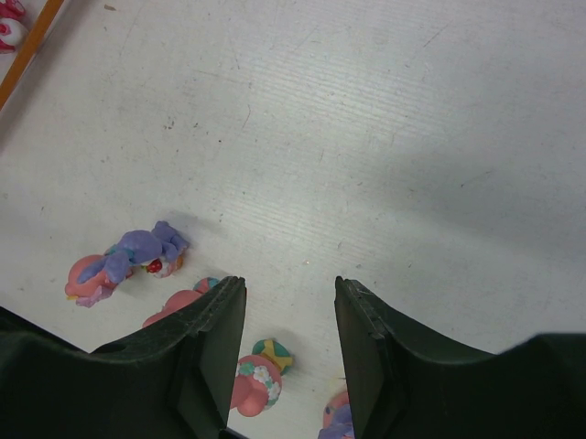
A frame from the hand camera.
(1) How far does the surface at (151, 42) lie from the point of view of this shot in cm? Answer in a sentence.
Solution: The surface at (151, 42) is at a depth of 30.2 cm.
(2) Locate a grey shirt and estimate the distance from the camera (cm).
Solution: The camera can't see the grey shirt from here.
(3) What is the depth value of the surface at (383, 357) in cm? Answer in a sentence.
Solution: The estimated depth of the surface at (383, 357) from the camera is 7.7 cm.
(4) Where in the image can you see the table?
Solution: (290, 288)
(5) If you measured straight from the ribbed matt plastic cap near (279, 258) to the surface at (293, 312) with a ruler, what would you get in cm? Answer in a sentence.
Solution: I'd need a view that shows the ribbed matt plastic cap, and this one doesn't.
